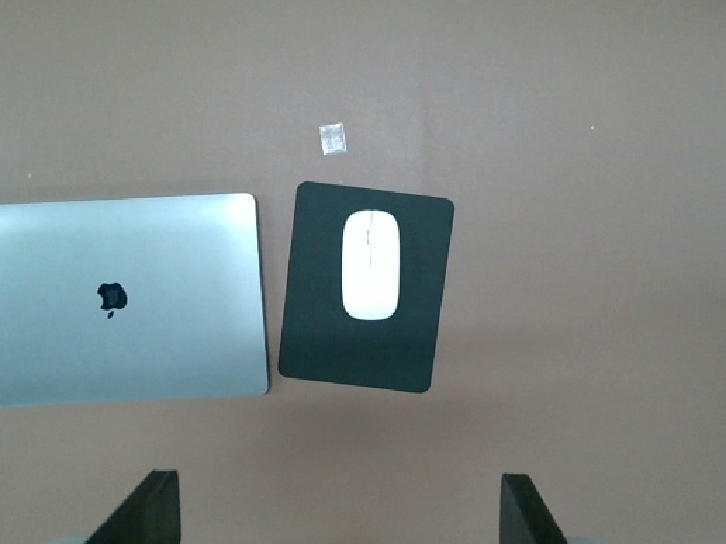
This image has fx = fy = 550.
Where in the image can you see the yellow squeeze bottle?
No yellow squeeze bottle in view.
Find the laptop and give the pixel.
column 121, row 302
